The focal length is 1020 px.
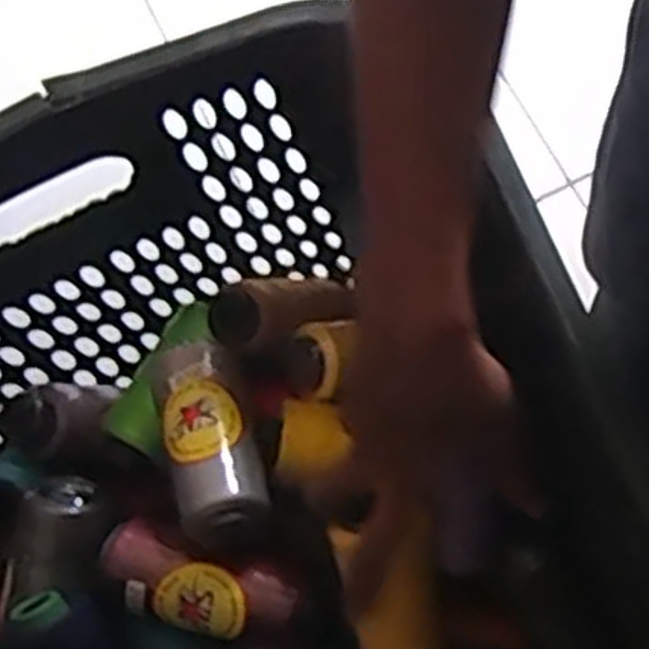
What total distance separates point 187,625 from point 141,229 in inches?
8.53

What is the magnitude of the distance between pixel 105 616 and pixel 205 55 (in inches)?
11.05

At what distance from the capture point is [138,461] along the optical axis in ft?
1.94

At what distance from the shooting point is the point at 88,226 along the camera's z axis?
0.57m

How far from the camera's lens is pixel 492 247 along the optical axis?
43.1 cm

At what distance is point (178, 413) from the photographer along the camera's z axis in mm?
543

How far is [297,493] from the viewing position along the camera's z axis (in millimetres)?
540

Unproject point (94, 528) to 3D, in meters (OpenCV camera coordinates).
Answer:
(-0.118, 0.107, 0.548)

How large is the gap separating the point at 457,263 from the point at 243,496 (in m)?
0.18

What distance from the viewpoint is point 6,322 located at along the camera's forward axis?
0.60 meters

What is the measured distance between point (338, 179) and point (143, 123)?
12.3cm

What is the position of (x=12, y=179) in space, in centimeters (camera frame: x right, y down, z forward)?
(-14.8, -6.9, 51.8)

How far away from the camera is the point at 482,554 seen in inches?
20.91

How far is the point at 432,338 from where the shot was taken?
42.5 cm

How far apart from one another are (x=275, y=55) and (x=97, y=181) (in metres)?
0.11

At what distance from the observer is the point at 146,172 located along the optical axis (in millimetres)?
549

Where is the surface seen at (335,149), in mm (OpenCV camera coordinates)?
(8, -96, 572)
